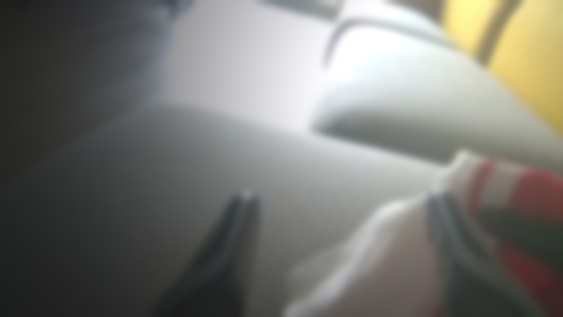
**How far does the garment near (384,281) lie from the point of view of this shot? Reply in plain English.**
The garment near (384,281) is at a depth of 17 centimetres.

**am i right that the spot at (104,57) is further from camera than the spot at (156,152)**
yep

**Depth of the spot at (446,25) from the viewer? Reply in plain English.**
The range from the camera to the spot at (446,25) is 207 centimetres.

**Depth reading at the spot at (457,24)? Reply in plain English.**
As far as I can tell, the spot at (457,24) is 192 centimetres from the camera.

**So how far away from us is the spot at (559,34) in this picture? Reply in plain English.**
The estimated depth of the spot at (559,34) from the camera is 105 centimetres.

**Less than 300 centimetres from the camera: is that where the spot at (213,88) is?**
yep

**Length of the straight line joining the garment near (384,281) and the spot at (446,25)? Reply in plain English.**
The distance separating the garment near (384,281) and the spot at (446,25) is roughly 219 centimetres.

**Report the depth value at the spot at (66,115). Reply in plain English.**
The estimated depth of the spot at (66,115) from the camera is 120 centimetres.

